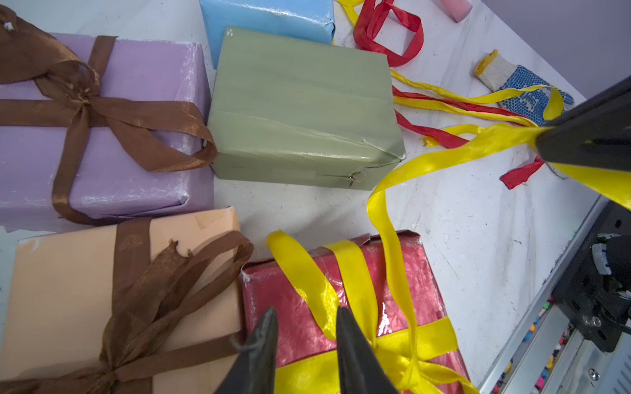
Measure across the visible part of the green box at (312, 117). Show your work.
Physical size ≈ 17.1 cm
Edges: (212, 100), (401, 133)
Size in the image = √((401 − 212)² + (133 − 100)²) = 192 px
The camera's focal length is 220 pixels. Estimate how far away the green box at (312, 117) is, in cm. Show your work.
Depth = focal length × physical size ÷ size in the image = 220 × 17.1 ÷ 192 = 19.6 cm
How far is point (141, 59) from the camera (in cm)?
17.3
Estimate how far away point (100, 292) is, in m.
0.132
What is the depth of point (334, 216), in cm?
24.2
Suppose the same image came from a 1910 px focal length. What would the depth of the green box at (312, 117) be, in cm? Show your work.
Depth = focal length × physical size ÷ size in the image = 1910 × 17.1 ÷ 192 = 170.1 cm
